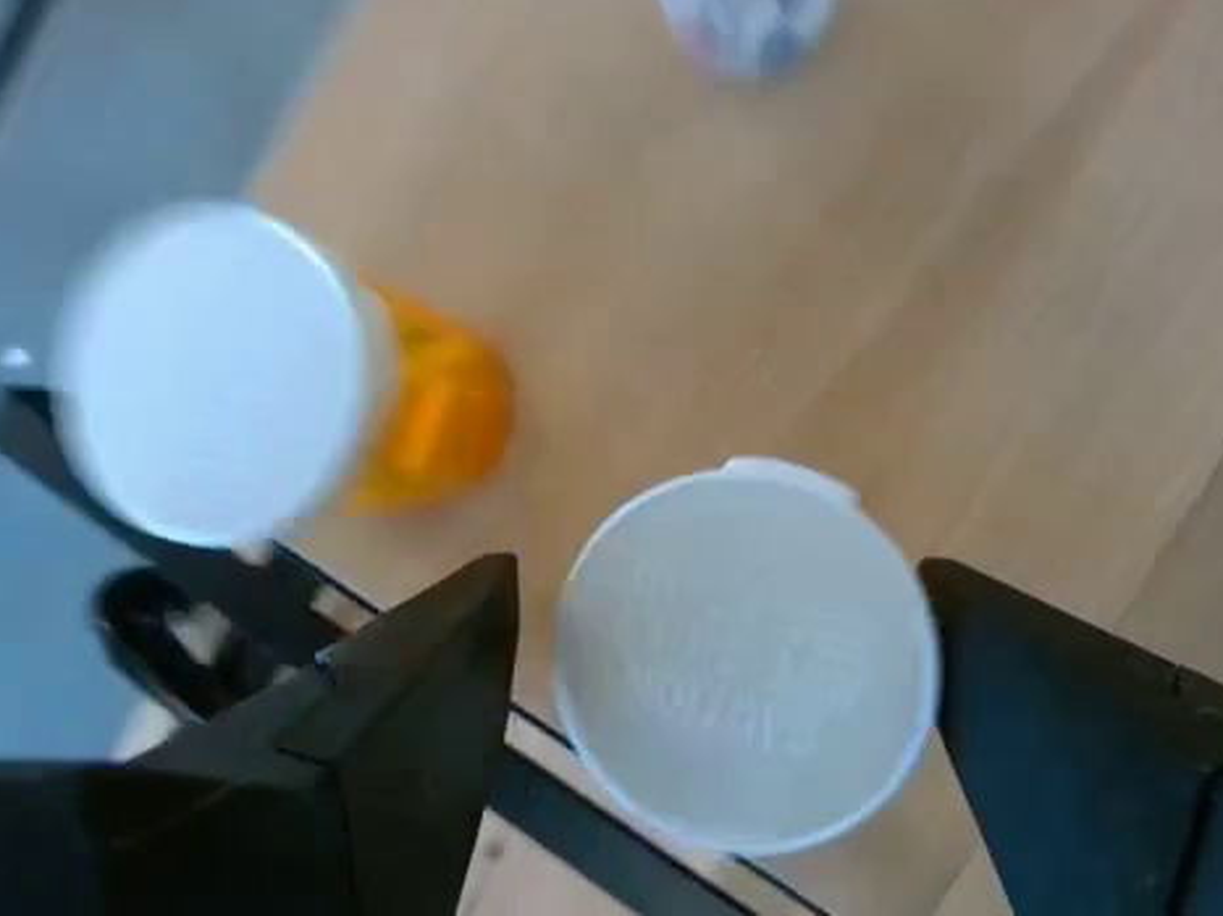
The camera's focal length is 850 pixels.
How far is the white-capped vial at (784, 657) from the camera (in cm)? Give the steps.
Real size ≈ 4.1 cm
Endpoints: (557, 657), (938, 657)
Size in the image = 938 - 557 = 381 px
Distance from the camera = focal length * real size / size in the image = 850 * 4.1 / 381 = 9.1 cm
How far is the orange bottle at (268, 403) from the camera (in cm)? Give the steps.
Real size ≈ 4.1 cm
Endpoints: (189, 541), (346, 271)
Size in the image = sqrt((346 - 189)^2 + (541 - 271)^2) = 312 px
Distance from the camera = focal length * real size / size in the image = 850 * 4.1 / 312 = 11.2 cm
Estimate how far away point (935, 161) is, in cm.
16.3
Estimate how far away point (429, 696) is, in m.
0.072
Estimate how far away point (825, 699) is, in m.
0.091
